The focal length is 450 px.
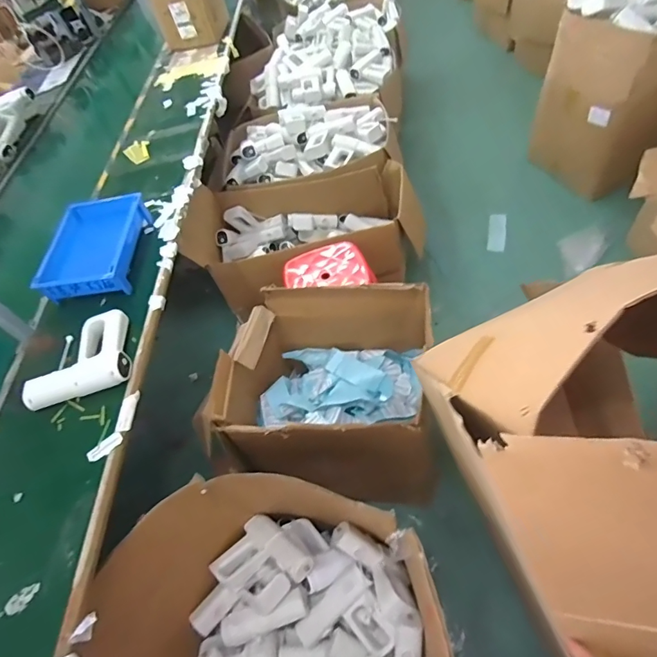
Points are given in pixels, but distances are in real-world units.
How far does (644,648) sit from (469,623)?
86.1cm

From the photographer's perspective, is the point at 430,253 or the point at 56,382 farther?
the point at 430,253

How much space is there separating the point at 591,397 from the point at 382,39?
1.856 meters

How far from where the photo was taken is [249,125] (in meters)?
2.003

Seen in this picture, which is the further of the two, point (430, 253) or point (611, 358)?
point (430, 253)

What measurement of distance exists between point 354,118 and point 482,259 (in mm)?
777

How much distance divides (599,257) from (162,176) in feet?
5.228

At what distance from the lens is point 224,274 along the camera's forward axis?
5.119 ft

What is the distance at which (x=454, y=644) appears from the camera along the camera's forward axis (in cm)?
69.4

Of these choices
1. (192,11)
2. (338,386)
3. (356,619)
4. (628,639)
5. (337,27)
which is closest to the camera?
(628,639)

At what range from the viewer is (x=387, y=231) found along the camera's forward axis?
1.575m

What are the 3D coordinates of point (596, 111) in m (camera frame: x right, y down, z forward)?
(0.977, -0.790, 1.622)

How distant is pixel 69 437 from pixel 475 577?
1124mm

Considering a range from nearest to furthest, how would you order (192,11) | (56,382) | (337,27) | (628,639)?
(628,639) → (56,382) → (192,11) → (337,27)

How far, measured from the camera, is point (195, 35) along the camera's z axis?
1843 millimetres

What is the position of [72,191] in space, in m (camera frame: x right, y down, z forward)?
(-1.162, -0.621, 2.027)

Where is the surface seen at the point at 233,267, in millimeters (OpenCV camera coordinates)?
(-333, -213, 1566)

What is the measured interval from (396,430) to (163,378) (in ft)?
3.748

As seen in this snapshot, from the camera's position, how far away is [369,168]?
168.1 centimetres

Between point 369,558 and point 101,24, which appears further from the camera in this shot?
point 101,24

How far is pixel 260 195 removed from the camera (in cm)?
178.2

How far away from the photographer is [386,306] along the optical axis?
4.052 feet

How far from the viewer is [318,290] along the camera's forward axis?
124.8cm
